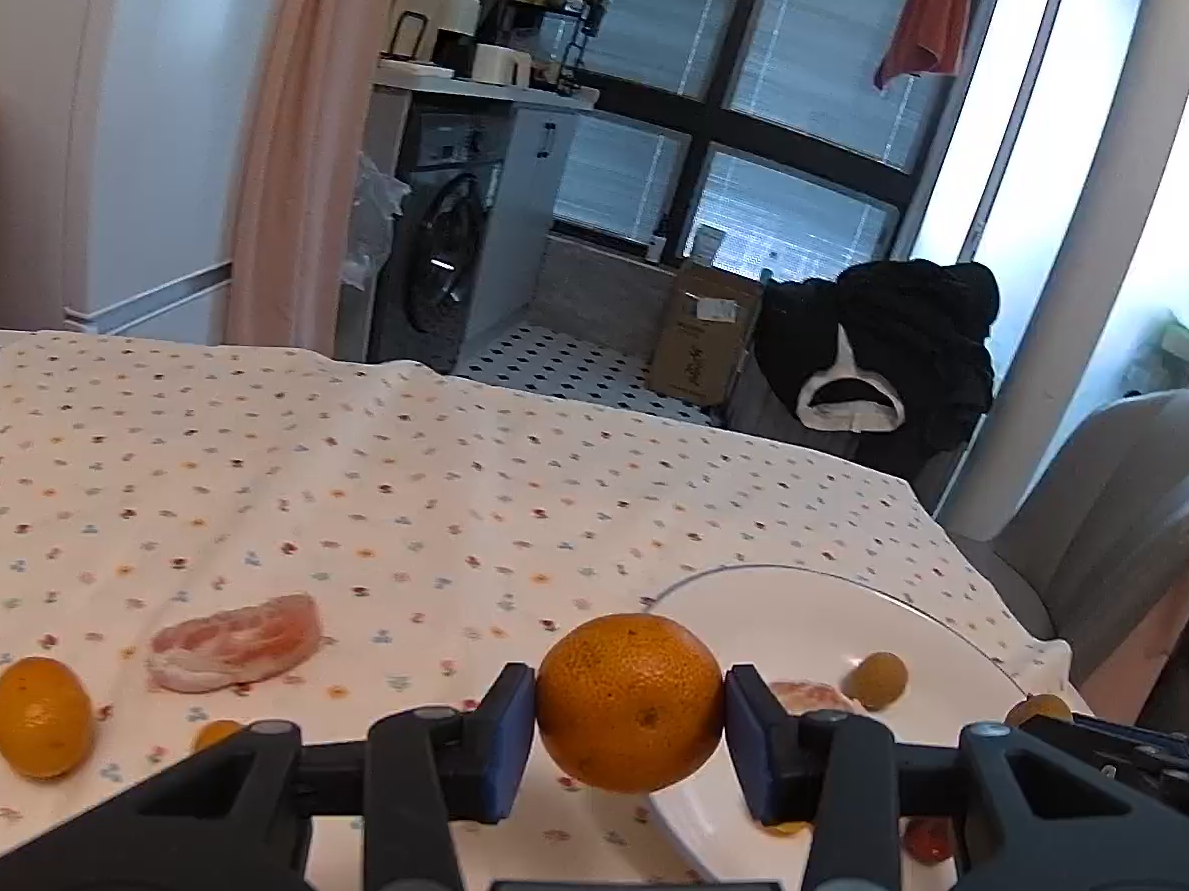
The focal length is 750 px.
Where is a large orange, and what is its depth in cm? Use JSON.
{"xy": [627, 692], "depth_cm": 14.0}
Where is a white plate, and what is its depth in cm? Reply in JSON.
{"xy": [799, 624], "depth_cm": 33.7}
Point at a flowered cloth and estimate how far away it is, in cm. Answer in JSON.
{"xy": [77, 493], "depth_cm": 29.2}
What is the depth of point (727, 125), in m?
2.473
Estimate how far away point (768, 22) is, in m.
2.270
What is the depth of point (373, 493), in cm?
37.3
